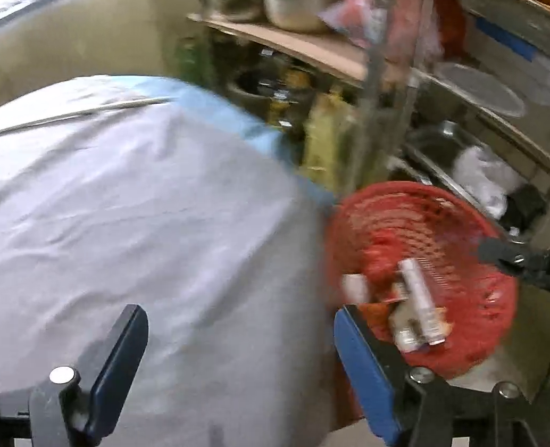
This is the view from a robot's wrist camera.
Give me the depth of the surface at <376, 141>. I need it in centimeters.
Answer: The z-distance from the camera to the surface at <376, 141> is 61.5 cm.
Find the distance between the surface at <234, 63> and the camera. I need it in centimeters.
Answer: The surface at <234, 63> has a depth from the camera of 116.4 cm.
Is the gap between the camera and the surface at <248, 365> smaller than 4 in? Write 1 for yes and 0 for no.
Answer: 0
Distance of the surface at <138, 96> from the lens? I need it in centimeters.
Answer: The surface at <138, 96> has a depth from the camera of 45.2 cm.
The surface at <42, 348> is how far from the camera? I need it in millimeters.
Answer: The distance from the camera to the surface at <42, 348> is 204 mm.
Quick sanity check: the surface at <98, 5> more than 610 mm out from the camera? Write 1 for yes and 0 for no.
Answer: 1
